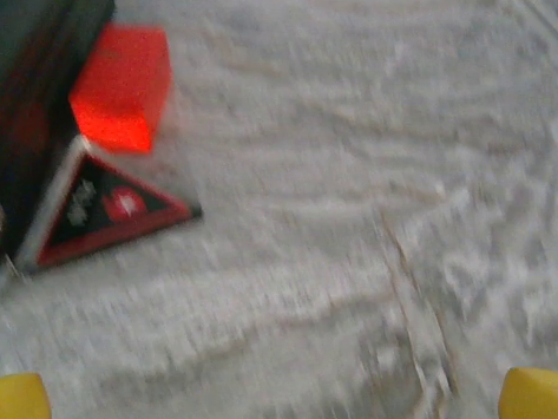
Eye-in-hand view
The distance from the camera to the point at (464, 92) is 25.6 cm.
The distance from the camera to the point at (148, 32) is 22.3 cm.
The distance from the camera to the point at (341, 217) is 19.4 cm.
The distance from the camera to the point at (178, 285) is 16.9 cm.
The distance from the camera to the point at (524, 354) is 15.9 cm.
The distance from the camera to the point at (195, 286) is 16.9 cm.
